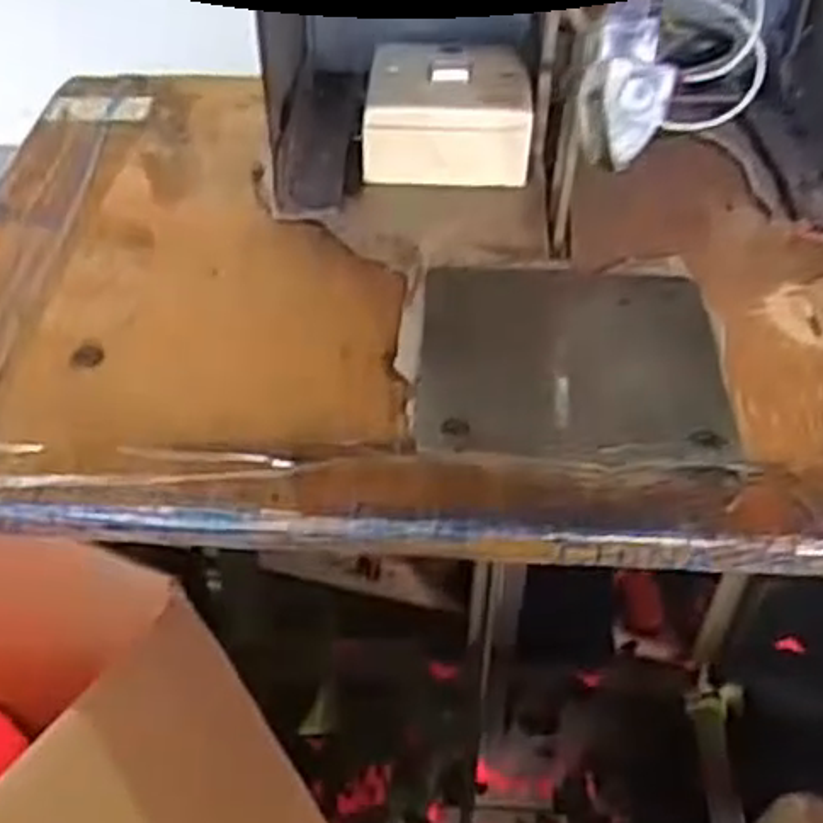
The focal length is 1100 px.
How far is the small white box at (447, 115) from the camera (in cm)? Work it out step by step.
Edges: (363, 115), (533, 115)
True size ≈ 9.2 cm
Apparent size = 533 − 363 = 170 px
Distance from the camera = focal length × true size / apparent size = 1100 × 9.2 / 170 = 59.5 cm
